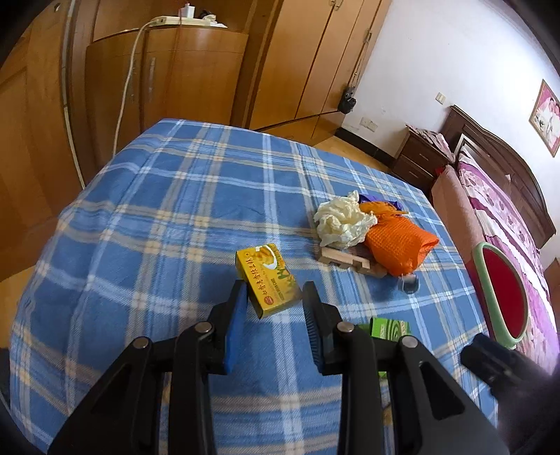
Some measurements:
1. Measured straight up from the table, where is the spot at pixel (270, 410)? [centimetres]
0.0
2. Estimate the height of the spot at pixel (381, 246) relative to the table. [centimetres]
2.8
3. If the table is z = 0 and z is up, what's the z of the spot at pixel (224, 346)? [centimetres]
6.6
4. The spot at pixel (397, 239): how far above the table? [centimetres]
3.9
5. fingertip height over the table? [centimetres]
3.1
